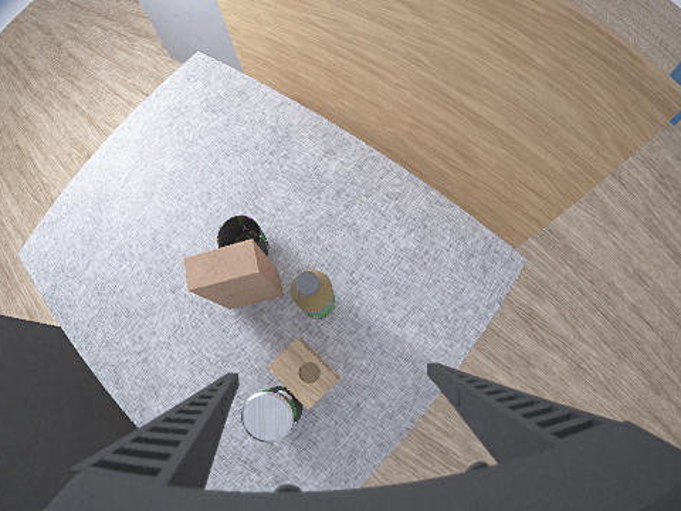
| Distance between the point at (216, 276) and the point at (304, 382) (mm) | 199 mm |
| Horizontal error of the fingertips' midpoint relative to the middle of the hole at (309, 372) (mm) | 53 mm |
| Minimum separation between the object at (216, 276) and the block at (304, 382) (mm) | 83 mm |
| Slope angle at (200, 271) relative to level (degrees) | 0 deg |
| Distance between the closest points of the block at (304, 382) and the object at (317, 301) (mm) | 39 mm |
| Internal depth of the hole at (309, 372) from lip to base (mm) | 17 mm |
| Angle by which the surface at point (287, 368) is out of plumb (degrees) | 90 deg |
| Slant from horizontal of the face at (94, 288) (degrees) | 0 deg |
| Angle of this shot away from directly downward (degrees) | 16 deg |
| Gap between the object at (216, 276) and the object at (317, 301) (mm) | 31 mm |
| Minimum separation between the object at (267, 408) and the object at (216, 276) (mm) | 147 mm |
